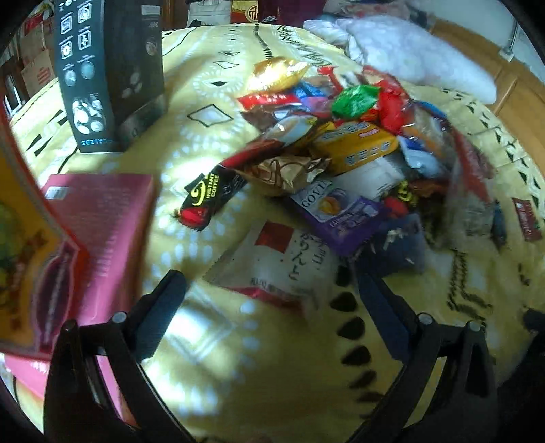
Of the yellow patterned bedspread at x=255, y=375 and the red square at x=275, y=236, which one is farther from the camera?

The red square is further away.

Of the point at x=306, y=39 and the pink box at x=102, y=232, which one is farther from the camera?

The point at x=306, y=39 is further away.

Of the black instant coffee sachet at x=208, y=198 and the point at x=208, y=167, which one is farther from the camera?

The point at x=208, y=167 is further away.

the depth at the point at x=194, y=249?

That's 12.1cm.

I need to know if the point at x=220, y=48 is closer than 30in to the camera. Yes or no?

Yes.

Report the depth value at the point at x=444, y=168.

The depth is 13.6cm.

